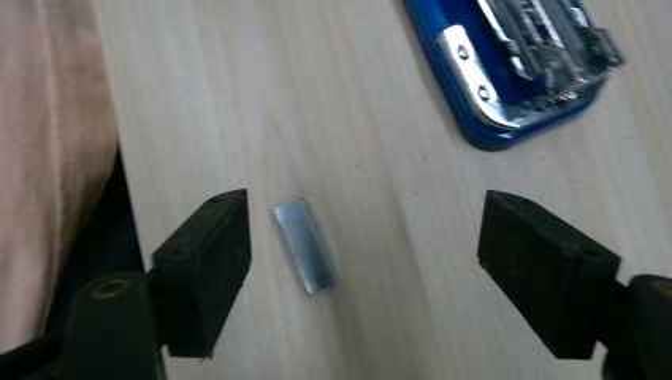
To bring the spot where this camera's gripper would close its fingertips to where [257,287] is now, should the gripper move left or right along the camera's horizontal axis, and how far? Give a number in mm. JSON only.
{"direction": "left", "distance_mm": 40}

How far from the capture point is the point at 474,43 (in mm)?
131

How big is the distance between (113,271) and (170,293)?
0.118 m

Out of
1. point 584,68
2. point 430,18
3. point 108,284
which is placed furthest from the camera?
point 430,18

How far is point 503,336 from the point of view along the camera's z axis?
0.134 m

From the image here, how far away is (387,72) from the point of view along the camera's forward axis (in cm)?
14.6

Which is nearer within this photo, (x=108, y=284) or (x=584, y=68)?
(x=108, y=284)

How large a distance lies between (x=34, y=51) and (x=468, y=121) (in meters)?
0.179

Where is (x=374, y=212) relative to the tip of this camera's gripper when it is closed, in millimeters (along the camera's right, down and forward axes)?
(7, 1, 28)

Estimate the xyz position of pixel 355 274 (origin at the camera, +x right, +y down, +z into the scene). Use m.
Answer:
(0.009, 0.034, 0.139)

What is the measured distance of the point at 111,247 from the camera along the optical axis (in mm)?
159

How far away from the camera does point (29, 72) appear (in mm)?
139

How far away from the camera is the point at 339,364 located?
0.136 meters

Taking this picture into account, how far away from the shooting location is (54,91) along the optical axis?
14.2cm

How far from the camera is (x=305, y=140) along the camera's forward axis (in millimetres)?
145

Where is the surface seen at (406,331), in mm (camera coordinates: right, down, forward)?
(29, 56, 136)

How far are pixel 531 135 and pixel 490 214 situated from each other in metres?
0.062

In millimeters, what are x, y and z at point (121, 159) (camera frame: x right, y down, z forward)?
(-100, -15, 160)

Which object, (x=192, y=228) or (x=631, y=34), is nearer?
(x=192, y=228)

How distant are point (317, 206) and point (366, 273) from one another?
0.110ft

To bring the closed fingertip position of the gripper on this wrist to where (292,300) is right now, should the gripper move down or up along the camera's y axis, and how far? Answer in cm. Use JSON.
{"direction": "down", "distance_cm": 3.6}

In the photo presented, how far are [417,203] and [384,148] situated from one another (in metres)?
0.027

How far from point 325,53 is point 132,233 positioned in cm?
12.2

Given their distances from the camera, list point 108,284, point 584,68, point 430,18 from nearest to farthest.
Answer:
point 108,284 → point 584,68 → point 430,18

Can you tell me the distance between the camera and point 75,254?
6.25 inches

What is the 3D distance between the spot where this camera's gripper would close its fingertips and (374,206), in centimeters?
2.9

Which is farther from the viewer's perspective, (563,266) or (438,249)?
(438,249)
